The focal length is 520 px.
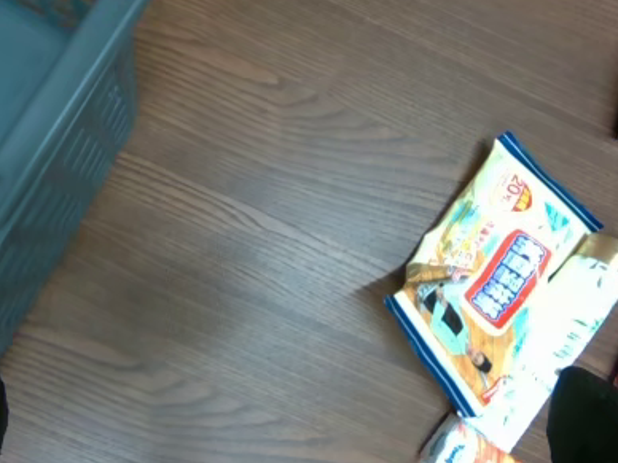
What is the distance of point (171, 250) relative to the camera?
0.450 meters

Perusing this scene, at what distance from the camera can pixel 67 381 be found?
0.429 meters

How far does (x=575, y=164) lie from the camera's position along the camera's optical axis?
0.526m

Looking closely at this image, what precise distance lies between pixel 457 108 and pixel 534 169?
90 millimetres

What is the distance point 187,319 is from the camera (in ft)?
1.476

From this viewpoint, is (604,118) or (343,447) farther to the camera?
(604,118)

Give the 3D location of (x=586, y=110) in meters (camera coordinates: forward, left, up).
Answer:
(0.532, -0.276, 0.121)

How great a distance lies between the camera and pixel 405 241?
0.490m

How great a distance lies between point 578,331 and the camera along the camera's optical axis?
467mm

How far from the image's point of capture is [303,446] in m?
0.464

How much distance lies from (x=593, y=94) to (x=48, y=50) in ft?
1.697

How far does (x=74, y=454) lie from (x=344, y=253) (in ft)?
0.952

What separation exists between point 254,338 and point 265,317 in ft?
0.067

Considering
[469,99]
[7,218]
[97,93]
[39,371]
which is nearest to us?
[7,218]

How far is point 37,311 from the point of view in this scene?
1.399 ft

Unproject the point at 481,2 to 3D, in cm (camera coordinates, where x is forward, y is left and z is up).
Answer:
(51.7, -17.0, 22.8)

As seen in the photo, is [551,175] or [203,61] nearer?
[203,61]

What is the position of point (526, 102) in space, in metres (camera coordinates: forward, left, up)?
(0.520, -0.212, 0.127)

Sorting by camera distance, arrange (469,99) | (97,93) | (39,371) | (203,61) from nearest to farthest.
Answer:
(97,93), (39,371), (203,61), (469,99)

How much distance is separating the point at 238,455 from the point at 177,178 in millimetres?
249

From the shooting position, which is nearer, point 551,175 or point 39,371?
point 39,371

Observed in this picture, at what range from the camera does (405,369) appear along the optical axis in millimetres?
484

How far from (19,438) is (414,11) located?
52.6cm
